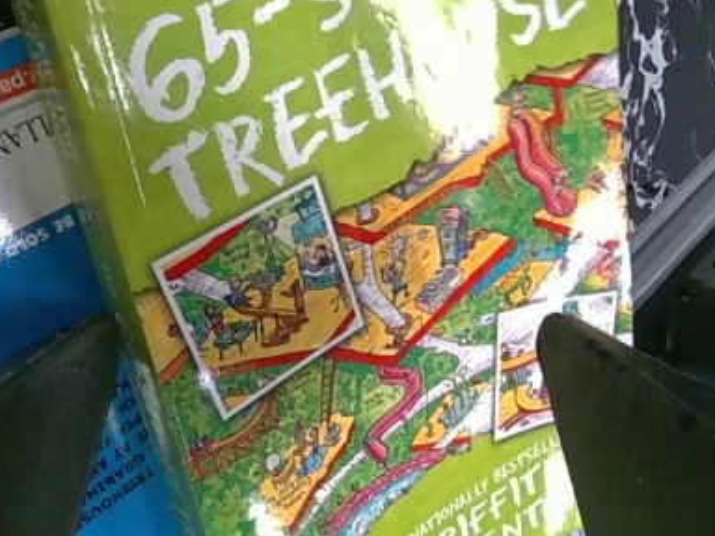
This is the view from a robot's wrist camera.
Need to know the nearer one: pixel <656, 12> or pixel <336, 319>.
pixel <336, 319>
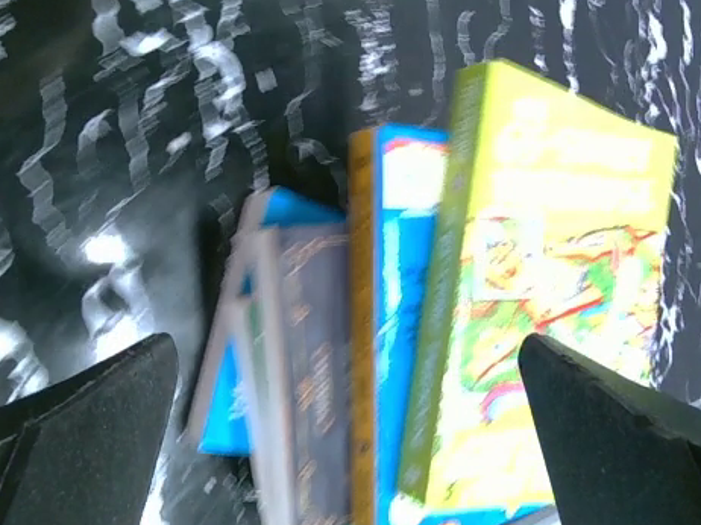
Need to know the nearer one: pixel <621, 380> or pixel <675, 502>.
pixel <675, 502>
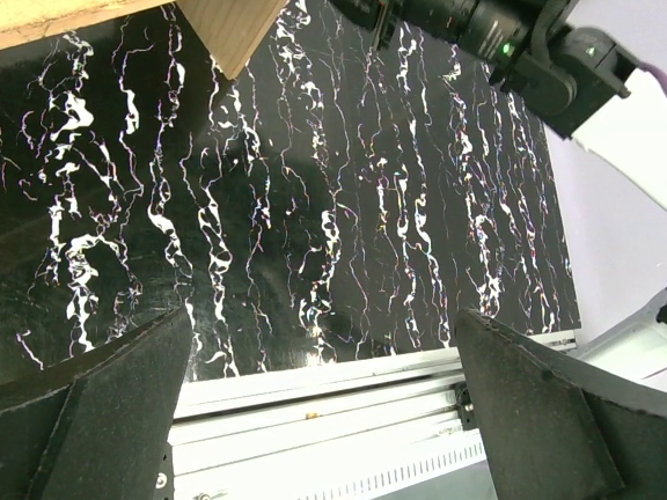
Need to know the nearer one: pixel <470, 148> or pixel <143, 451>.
pixel <143, 451>
